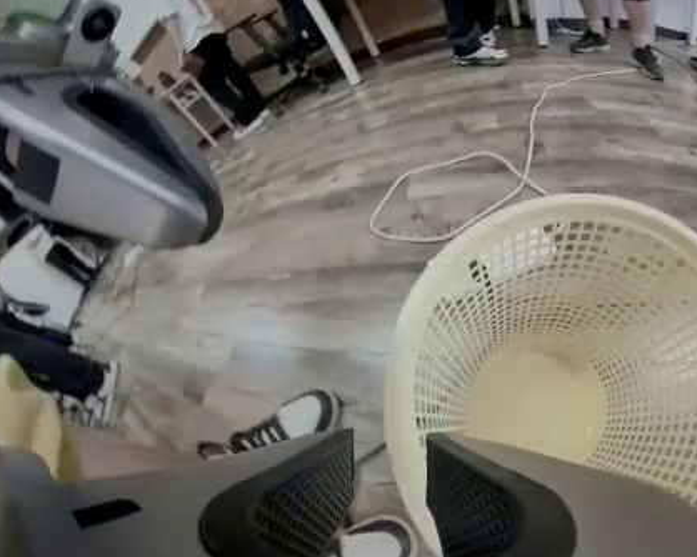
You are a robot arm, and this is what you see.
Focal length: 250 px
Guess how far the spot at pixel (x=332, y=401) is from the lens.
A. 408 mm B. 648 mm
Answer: A.
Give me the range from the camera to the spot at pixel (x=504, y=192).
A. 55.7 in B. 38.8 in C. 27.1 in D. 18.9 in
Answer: D.
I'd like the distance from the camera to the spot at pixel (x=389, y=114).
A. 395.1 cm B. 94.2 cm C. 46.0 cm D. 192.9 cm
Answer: B.
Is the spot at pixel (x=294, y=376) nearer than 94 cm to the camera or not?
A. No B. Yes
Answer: B.
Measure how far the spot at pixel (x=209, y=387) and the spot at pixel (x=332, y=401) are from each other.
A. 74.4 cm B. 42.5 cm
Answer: B.
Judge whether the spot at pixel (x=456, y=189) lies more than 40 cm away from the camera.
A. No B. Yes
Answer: B.
